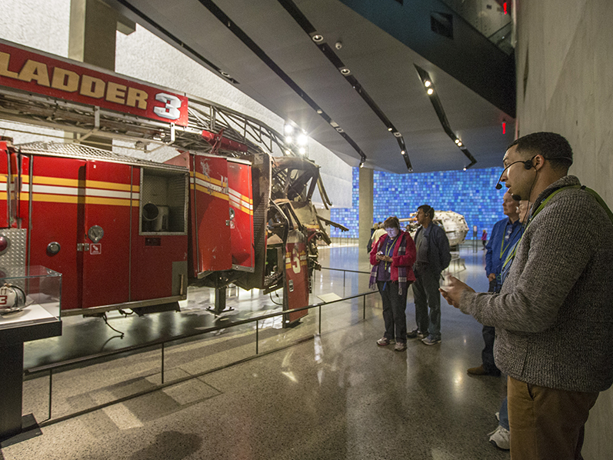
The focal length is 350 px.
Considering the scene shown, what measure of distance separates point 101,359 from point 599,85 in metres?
5.59

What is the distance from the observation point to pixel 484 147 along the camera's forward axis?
15616 mm

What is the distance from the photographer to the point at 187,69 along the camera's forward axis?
14473mm

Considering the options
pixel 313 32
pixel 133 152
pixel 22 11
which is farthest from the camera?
pixel 133 152

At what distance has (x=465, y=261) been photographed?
17296mm

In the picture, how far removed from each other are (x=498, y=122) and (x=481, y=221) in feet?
53.2

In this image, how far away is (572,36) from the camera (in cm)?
243

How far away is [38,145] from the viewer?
3925 millimetres

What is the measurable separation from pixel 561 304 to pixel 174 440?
287 centimetres

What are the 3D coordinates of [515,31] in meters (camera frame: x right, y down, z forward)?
(5.59, -5.29, 9.36)

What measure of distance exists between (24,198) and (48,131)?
9569mm

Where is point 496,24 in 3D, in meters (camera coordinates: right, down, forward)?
(5.20, -5.63, 9.61)

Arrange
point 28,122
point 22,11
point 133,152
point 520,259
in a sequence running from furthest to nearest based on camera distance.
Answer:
point 133,152 > point 22,11 > point 28,122 > point 520,259

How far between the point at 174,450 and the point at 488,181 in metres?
27.6

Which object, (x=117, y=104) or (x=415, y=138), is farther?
(x=415, y=138)

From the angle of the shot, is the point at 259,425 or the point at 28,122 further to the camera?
the point at 28,122

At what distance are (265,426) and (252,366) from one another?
54.3 inches

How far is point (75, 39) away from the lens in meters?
8.71

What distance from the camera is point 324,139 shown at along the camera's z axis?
1580 centimetres

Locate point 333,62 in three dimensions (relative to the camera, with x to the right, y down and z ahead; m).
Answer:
(0.66, -4.09, 8.66)

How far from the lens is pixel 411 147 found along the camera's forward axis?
16291mm

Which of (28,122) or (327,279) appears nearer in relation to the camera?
(28,122)

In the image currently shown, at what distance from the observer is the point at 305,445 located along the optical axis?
2.73 metres
